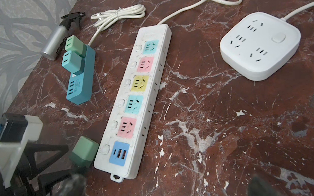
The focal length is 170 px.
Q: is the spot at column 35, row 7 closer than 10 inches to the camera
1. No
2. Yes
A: 1. No
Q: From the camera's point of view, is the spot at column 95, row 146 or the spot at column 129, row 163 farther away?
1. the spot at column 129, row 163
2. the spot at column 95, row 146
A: 2. the spot at column 95, row 146
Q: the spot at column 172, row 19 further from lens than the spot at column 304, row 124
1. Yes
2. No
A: 1. Yes
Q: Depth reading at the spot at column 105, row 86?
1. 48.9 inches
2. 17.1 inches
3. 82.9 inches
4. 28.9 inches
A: 2. 17.1 inches
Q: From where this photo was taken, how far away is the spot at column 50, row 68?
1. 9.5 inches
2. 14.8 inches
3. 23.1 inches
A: 3. 23.1 inches
